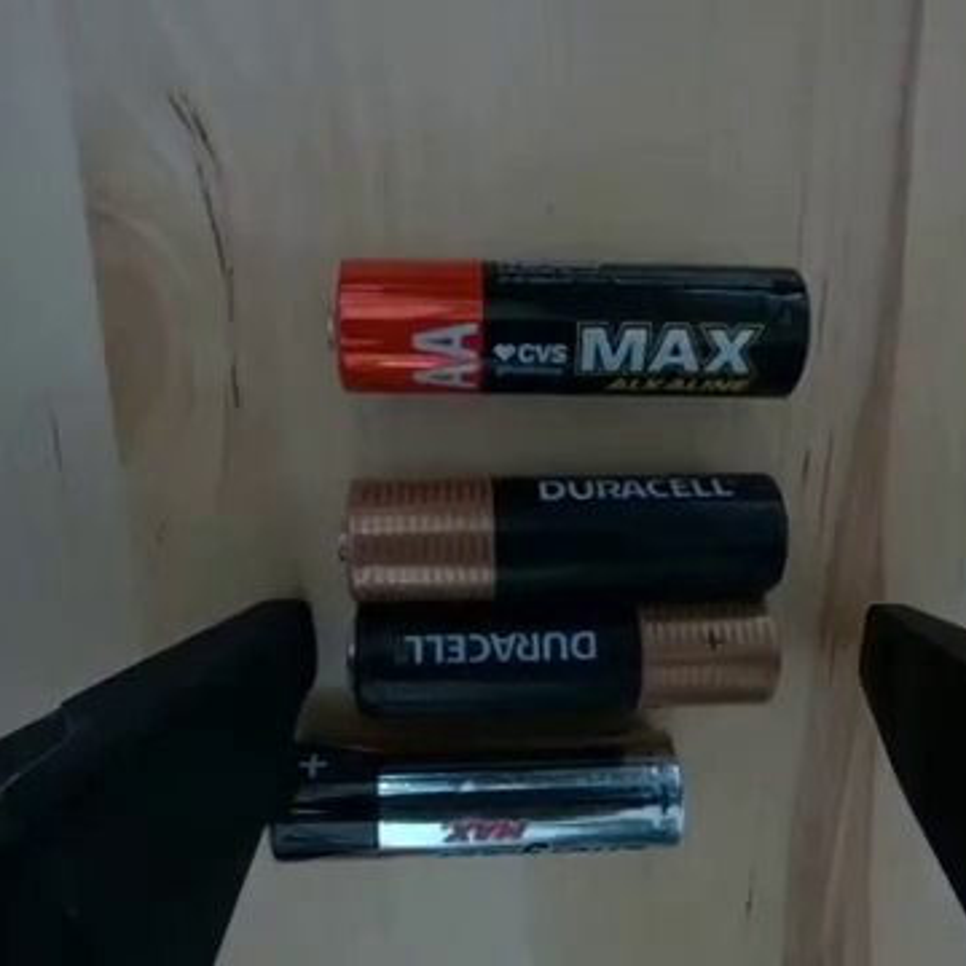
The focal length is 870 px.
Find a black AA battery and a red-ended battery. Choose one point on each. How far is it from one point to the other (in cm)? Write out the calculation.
Black AA battery: at (594, 538), depth ≈ 9.6 cm
Red-ended battery: at (446, 326), depth ≈ 8.8 cm
Difference in the image plane ≈ 2.7 cm
Depth difference = 9.6 - 8.8 = 0.8 cm
Straight-line distance = √(difference in the image plane² + depth difference²) = √(2.7² + 0.8²) = 2.8 cm
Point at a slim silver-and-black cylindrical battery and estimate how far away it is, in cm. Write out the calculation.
Pixel: (529, 800)
Opposite edges: (290, 803), (681, 790)
Size in the image = √((681 - 290)² + (803 - 790)²) = 391 px
Real size ≈ 4.7 cm
Distance = focal length × real size / size in the image = 870 × 4.7 / 391 = 10.5 cm
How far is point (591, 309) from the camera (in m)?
0.089
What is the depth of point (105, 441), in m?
0.101
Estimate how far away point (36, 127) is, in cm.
9.2
